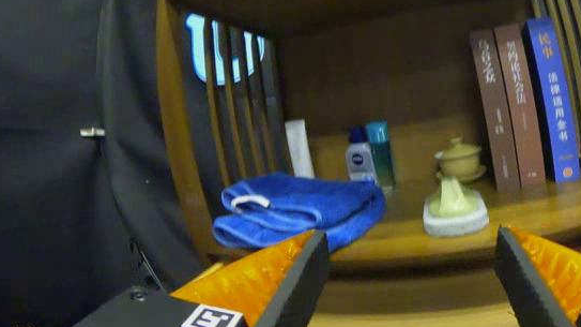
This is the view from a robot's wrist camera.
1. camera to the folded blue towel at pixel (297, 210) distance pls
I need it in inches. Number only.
16.6
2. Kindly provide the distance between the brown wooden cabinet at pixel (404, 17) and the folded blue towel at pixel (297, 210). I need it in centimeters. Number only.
47.4
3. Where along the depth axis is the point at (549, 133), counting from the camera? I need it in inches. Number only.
15.1
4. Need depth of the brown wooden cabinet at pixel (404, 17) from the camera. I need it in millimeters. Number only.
599
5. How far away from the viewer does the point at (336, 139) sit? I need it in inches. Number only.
27.8
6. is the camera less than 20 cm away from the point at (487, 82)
no
